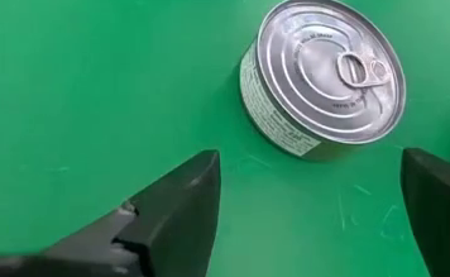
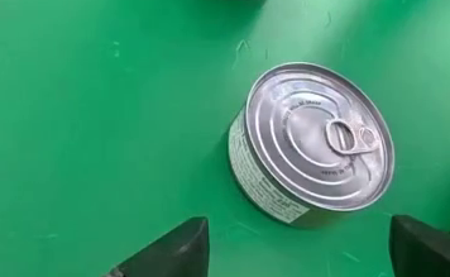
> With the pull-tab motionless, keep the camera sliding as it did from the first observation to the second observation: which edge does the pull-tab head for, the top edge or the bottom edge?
the bottom edge
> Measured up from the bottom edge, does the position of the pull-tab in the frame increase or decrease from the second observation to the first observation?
increase
